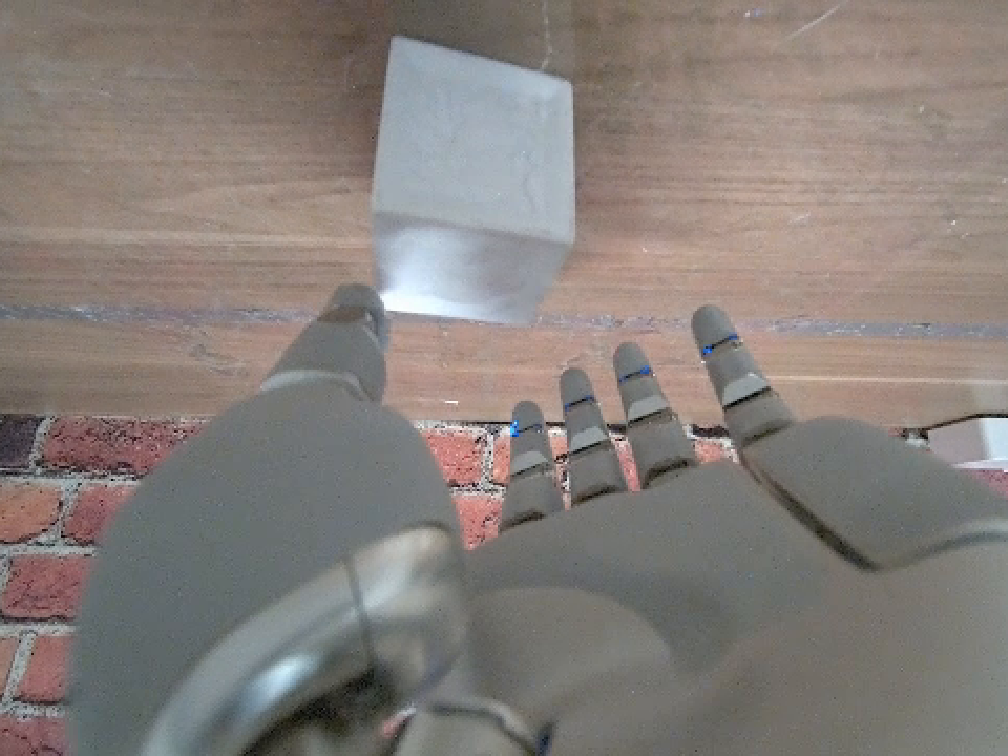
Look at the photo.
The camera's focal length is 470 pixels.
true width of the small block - 5 cm
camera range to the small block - 12 cm
